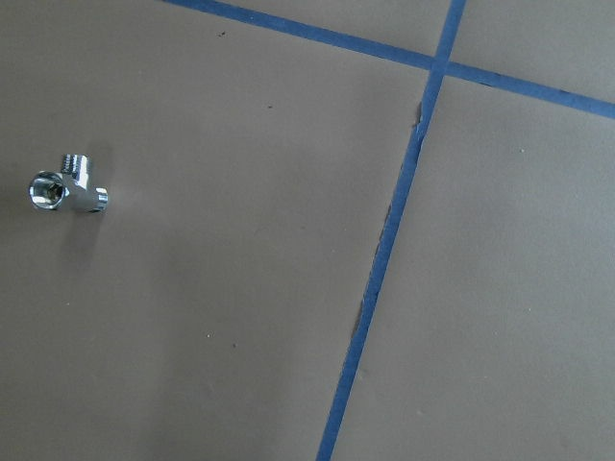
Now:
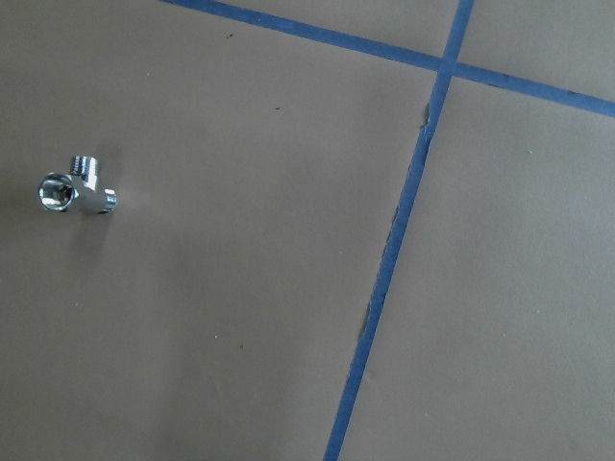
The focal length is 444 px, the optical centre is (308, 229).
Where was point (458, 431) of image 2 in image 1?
[451, 429]
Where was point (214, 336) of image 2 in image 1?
[207, 335]
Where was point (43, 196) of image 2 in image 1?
[34, 194]
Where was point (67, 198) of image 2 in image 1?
[58, 196]
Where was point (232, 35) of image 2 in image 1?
[224, 33]
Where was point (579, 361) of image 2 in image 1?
[571, 359]
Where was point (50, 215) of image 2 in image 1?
[41, 214]
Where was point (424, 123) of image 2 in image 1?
[416, 122]
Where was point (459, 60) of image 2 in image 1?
[451, 59]
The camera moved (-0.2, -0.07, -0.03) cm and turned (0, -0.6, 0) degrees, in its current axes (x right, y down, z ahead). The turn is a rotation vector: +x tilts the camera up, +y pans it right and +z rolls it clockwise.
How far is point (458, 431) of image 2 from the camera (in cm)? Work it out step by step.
In image 1: (451, 429)
Lens distortion: small
With the camera's turn undone = (451, 429) rotated by (0, 0.6, 0) degrees = (456, 430)
Disparity in x = 456 - 458 = -2 px, too small to triangulate
Depth: about 31.8 cm
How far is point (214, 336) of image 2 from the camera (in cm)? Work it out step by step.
In image 1: (207, 335)
Lens distortion: small
With the camera's turn undone = (207, 335) rotated by (0, 0.6, 0) degrees = (212, 335)
Disparity in x = 212 - 214 = -2 px, too small to triangulate
Depth: about 33.2 cm
